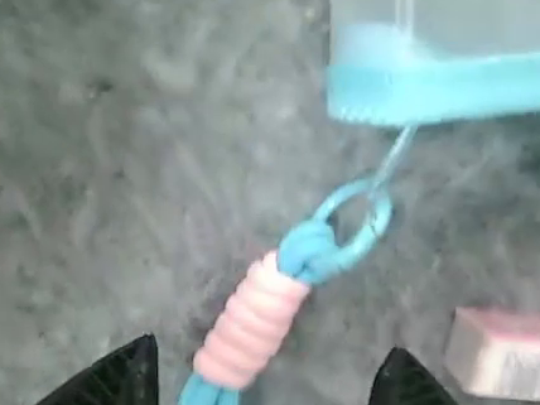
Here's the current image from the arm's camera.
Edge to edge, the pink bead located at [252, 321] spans 1.6cm.
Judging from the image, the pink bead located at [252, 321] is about 3.2cm long.
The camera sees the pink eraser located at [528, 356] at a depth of 13.3cm.
